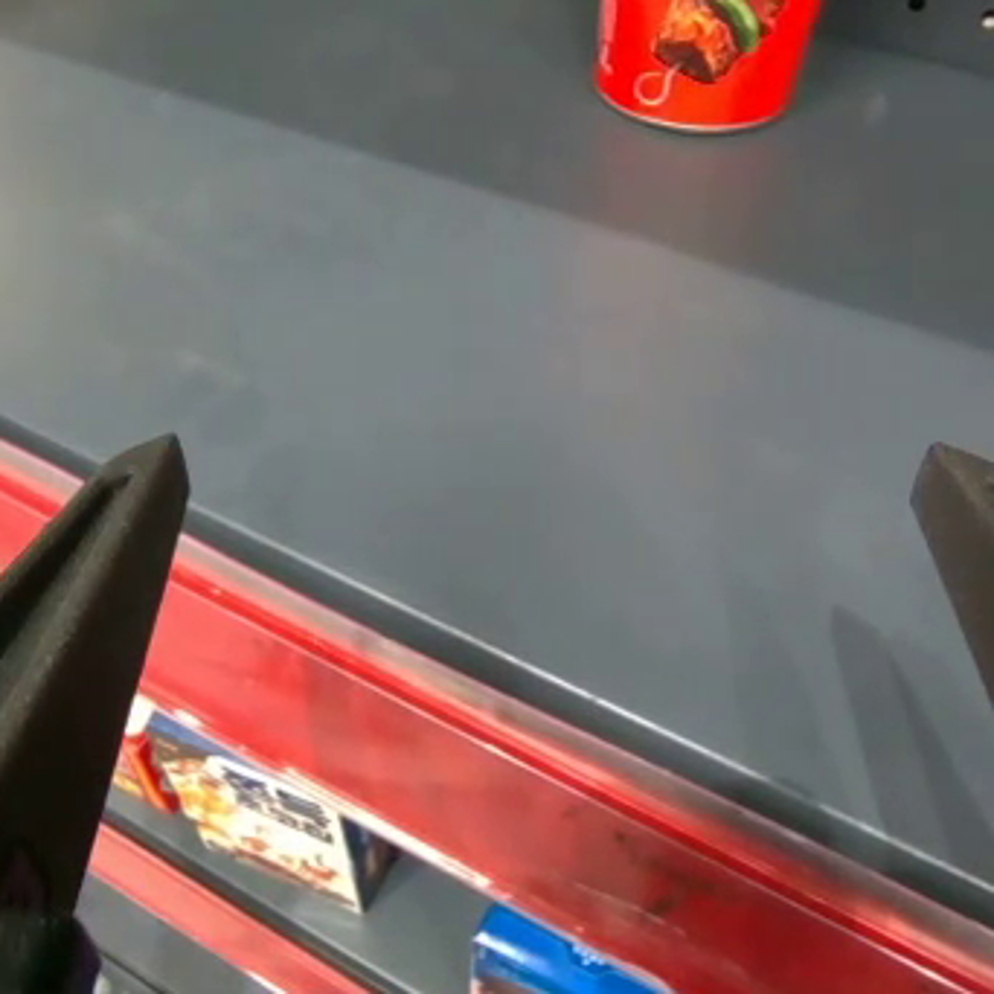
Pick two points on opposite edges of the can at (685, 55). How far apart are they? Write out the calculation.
True span ≈ 6.1 cm
Edges: (600, 55), (803, 55)
Span in the image = 803 - 600 = 203 px
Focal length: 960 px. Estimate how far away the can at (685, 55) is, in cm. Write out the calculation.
Depth = focal length × true span / span in the image = 960 × 6.1 / 203 = 28.8 cm
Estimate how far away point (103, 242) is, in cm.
24.0
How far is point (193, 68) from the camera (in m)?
0.30
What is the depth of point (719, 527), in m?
0.19
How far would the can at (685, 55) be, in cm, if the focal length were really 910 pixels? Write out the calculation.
Depth = focal length × true span / span in the image = 910 × 6.1 / 203 = 27.3 cm
